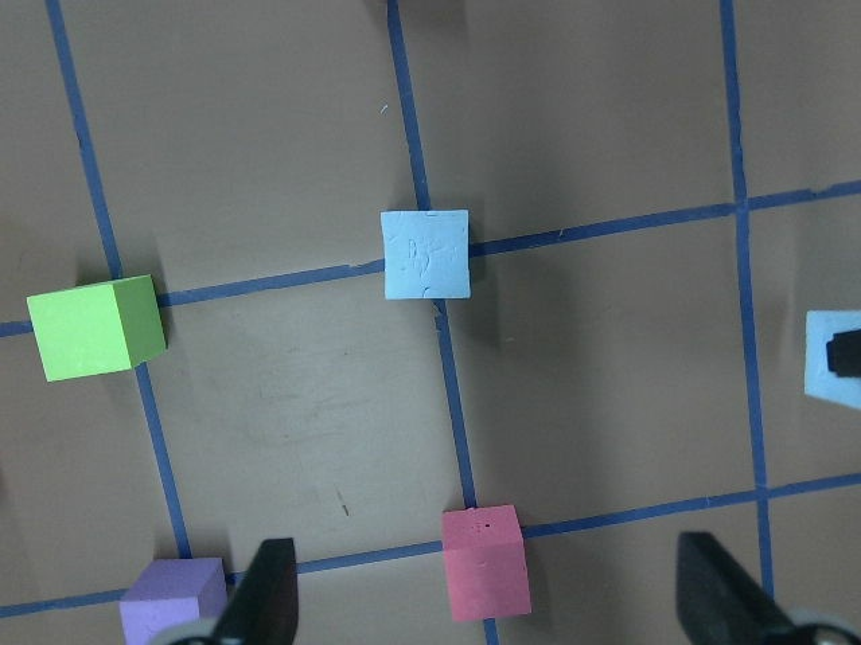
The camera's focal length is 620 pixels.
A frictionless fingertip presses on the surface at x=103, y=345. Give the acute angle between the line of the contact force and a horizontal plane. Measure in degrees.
88
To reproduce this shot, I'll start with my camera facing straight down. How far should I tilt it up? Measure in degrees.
9
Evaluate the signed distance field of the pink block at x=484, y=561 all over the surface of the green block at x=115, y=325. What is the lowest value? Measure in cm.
25.2
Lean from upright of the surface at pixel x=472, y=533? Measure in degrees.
3
